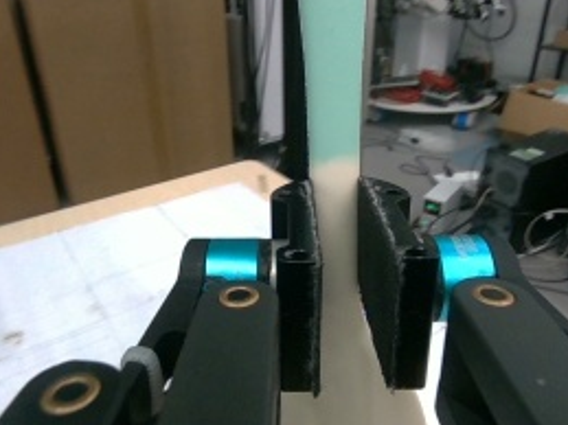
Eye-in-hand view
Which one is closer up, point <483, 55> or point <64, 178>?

Point <64, 178>

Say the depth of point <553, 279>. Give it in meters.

Approximately 1.56 m

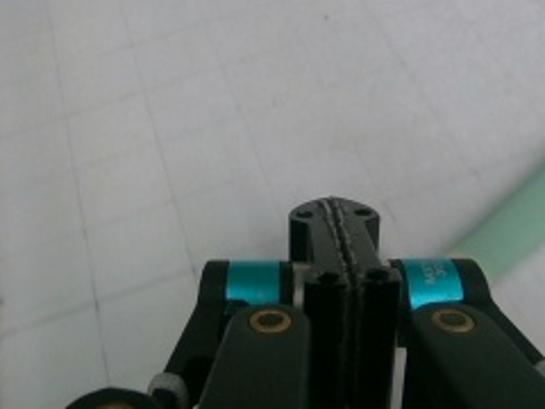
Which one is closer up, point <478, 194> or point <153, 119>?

Point <478, 194>

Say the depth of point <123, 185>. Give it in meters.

Approximately 0.13 m

